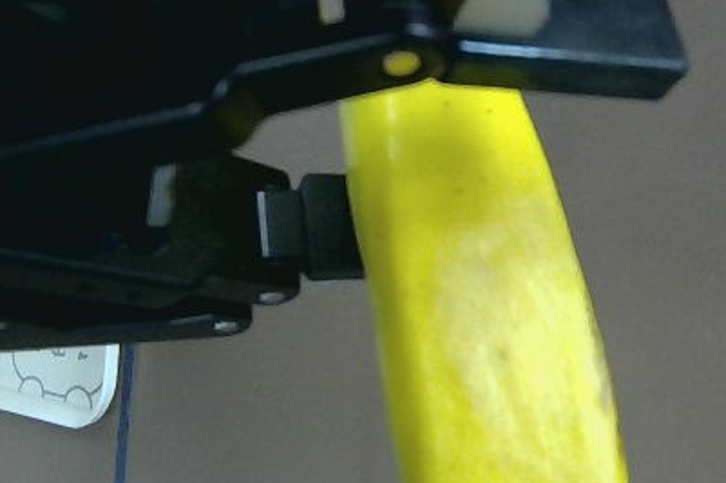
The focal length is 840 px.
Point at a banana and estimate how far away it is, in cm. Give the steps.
Position in the image: (496, 386)
Edge pixels: (384, 391), (604, 355)
Size in pixels = √((604 - 384)² + (391 - 355)²) = 223 px
True size ≈ 3.3 cm
Depth = focal length · true size / size in pixels = 840 · 3.3 / 223 = 12.4 cm
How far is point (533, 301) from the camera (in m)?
0.123
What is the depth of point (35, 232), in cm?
11.8
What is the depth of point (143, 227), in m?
0.130
